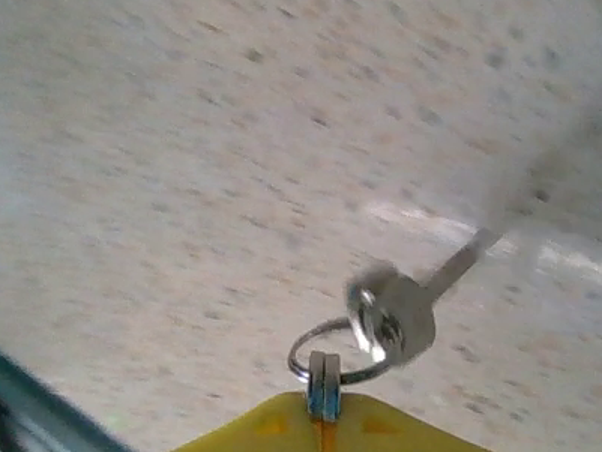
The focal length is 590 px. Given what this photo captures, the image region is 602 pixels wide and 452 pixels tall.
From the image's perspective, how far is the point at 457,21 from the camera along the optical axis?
11.0 centimetres

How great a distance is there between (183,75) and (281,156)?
0.039 metres

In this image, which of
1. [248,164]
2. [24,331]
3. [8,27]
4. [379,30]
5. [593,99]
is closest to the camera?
[593,99]

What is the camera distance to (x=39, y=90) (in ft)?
0.717

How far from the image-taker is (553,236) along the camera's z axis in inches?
4.44

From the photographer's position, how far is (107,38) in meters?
0.181

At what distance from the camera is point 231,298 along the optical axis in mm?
187

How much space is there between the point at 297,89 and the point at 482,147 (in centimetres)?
4.8

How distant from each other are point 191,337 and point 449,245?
4.50 inches

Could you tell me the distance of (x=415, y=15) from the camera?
11.5cm

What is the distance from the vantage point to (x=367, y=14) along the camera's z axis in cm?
12.1

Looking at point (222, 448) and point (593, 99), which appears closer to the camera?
point (222, 448)

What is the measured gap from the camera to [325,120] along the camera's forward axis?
0.138 m

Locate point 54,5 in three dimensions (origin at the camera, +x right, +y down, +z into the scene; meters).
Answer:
(-0.081, -0.073, 0.193)

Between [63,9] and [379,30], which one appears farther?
[63,9]

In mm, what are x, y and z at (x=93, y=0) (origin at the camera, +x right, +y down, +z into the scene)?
(-63, -69, 179)

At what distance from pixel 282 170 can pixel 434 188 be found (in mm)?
44

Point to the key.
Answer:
[395,313]
